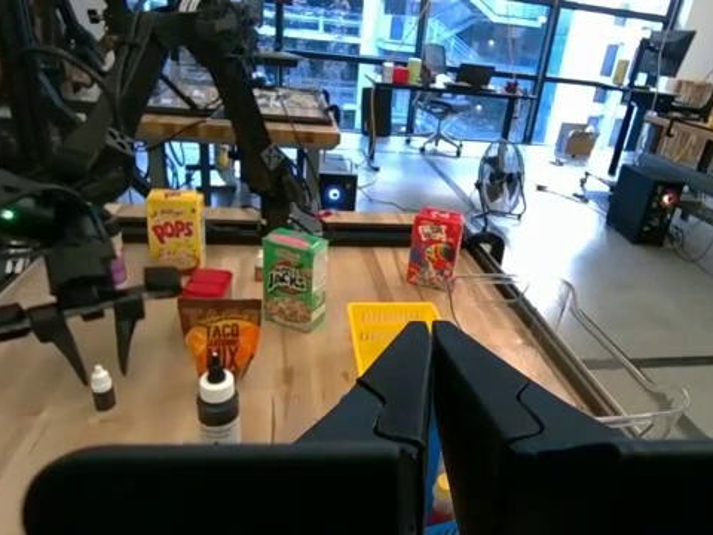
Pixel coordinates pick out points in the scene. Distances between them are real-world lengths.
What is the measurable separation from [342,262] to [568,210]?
333.8 centimetres

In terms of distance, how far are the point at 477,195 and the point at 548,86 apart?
1.70 m

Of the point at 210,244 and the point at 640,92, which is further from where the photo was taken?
the point at 640,92

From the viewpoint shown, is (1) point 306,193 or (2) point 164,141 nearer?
(1) point 306,193

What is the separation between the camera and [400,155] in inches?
172.19

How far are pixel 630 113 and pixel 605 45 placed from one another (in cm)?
104.0

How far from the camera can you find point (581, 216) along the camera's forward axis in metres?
3.60

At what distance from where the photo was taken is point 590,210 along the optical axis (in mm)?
3731

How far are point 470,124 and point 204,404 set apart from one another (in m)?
4.50

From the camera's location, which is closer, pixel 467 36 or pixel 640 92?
pixel 640 92

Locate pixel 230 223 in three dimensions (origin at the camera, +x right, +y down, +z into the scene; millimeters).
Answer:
(-229, -81, 911)

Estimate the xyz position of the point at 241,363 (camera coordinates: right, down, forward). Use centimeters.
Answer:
(-12.1, 10.1, 52.4)

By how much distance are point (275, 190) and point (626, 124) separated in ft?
11.93

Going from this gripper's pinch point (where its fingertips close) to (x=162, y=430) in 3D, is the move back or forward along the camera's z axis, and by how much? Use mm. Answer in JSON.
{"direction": "forward", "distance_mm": 374}

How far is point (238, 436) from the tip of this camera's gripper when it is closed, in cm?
38.2

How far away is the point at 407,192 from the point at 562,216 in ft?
3.97

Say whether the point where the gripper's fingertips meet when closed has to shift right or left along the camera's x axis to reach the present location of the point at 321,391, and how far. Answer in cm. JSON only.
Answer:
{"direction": "left", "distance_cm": 5.7}

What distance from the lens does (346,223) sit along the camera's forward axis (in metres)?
0.93

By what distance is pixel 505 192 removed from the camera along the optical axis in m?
3.29

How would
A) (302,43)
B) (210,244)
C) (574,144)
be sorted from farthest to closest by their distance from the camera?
(574,144)
(302,43)
(210,244)

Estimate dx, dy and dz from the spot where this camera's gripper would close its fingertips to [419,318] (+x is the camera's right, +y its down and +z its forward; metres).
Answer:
(0.061, 0.046, 0.501)

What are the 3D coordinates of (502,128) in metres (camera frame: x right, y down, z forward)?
(1.377, -1.308, 4.465)

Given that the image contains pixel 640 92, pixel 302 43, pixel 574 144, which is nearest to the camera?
pixel 640 92

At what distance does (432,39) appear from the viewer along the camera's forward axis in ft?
13.33

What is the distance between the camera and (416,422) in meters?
0.06

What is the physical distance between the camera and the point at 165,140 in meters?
1.66

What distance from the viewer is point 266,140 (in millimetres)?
768
